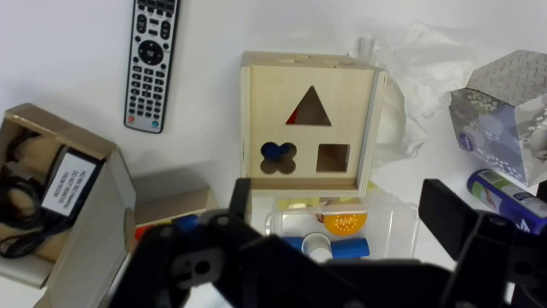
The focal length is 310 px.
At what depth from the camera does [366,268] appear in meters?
0.094

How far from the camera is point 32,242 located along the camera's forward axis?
476mm

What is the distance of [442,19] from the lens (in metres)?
0.418

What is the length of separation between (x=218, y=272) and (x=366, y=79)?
0.255 m

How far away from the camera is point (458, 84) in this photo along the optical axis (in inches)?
16.24

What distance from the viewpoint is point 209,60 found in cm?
41.2

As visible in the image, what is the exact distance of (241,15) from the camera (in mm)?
394

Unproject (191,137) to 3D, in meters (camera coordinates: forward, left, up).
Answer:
(0.452, 0.121, 0.024)

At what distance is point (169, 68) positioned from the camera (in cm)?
39.8

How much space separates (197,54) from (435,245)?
51.8 centimetres

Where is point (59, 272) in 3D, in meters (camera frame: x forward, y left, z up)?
(0.313, 0.216, -0.117)

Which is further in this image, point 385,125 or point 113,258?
point 385,125

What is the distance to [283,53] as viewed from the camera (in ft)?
1.342

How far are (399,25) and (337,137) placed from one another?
19.6 cm

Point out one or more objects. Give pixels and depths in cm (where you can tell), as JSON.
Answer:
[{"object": "clear plastic tub", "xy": [397, 226]}, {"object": "lid", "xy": [309, 135], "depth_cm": 33.8}, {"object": "darker strip", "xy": [305, 184], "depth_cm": 36.1}]

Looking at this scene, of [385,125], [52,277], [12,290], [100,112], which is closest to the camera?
[52,277]

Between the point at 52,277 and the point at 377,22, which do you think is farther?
the point at 377,22

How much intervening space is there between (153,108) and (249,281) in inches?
14.32
